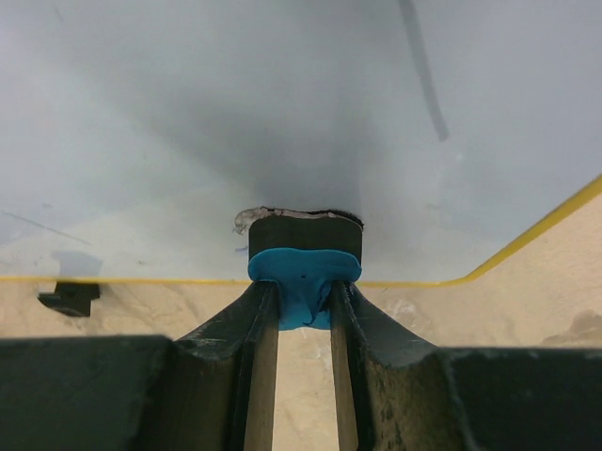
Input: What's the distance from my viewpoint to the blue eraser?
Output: 4.8 inches.
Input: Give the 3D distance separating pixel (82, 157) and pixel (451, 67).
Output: 3.8 inches.
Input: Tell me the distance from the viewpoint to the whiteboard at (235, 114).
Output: 3.4 inches.
